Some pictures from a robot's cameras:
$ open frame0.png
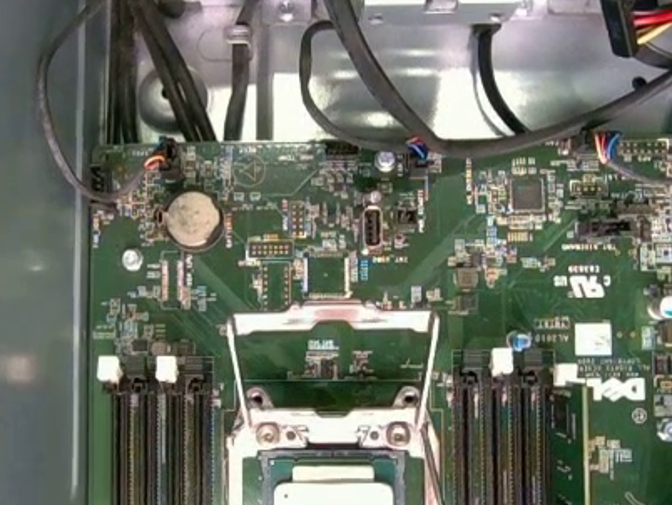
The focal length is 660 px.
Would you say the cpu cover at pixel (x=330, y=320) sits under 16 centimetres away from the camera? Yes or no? no
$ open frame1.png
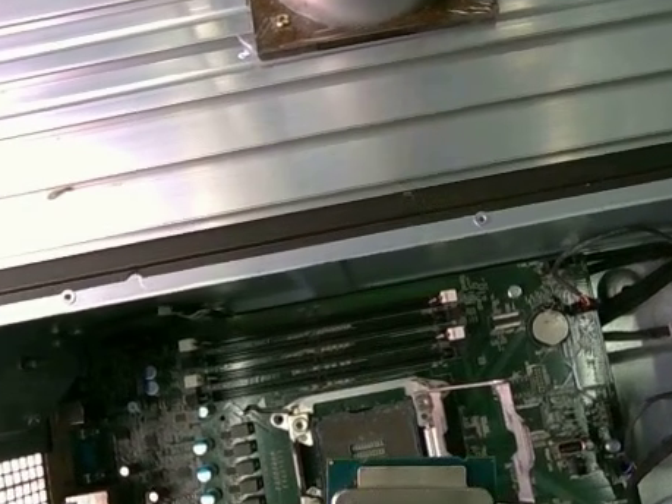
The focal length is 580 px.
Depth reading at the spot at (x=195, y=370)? 32.1 centimetres
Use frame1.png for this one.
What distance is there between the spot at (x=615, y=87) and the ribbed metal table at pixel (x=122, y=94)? 32.3 centimetres
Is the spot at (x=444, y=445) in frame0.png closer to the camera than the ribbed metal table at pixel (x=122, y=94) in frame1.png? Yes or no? yes
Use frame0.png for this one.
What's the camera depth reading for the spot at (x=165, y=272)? 24.4 centimetres
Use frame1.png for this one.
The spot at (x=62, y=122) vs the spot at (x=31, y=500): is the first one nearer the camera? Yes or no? no
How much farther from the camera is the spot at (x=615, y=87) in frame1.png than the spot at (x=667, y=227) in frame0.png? 12.0 centimetres
